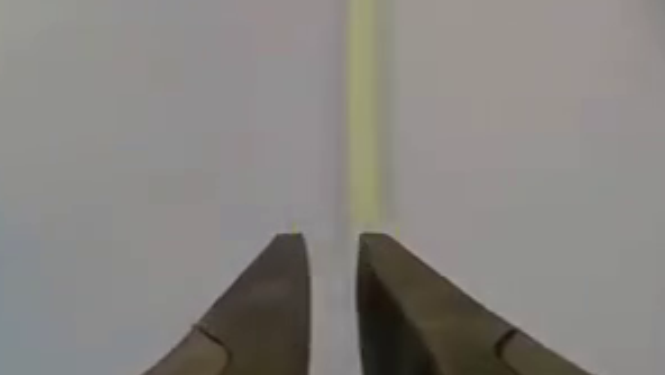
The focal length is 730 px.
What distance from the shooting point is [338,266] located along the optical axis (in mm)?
201

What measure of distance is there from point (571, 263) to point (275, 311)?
140 millimetres

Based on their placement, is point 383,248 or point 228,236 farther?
point 228,236

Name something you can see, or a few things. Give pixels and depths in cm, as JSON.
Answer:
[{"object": "loose stem", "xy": [360, 7], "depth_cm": 25.1}]

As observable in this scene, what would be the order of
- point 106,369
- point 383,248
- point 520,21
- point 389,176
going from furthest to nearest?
point 520,21, point 389,176, point 106,369, point 383,248

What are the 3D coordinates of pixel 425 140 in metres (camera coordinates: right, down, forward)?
(0.028, -0.014, 0.222)

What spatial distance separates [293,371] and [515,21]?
19.9 cm

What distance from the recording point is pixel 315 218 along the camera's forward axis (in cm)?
20.9

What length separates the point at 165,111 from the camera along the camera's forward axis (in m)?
0.231

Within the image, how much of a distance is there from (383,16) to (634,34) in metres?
0.081

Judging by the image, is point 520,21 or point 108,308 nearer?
point 108,308

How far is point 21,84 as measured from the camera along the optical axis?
0.240 metres

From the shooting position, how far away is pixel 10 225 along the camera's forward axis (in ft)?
0.691

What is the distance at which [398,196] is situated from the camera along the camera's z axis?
0.694 feet

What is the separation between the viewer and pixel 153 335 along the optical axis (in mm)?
191

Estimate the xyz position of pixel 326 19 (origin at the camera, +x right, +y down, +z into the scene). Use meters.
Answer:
(-0.002, -0.058, 0.249)

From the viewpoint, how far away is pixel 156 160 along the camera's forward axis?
0.725 feet

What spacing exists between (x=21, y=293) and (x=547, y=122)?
0.531ft
